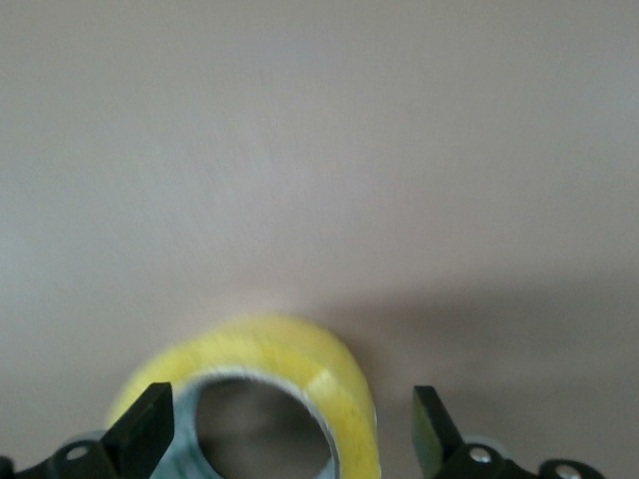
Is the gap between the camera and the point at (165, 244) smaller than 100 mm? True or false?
False
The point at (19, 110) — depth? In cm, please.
Roughly 23.6 cm.
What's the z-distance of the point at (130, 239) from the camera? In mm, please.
It's 226 mm away.
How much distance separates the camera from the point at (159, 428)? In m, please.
Close to 0.137 m.
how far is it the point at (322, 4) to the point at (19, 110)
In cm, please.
Somewhere around 18.1 cm.
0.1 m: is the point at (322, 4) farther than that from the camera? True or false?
True
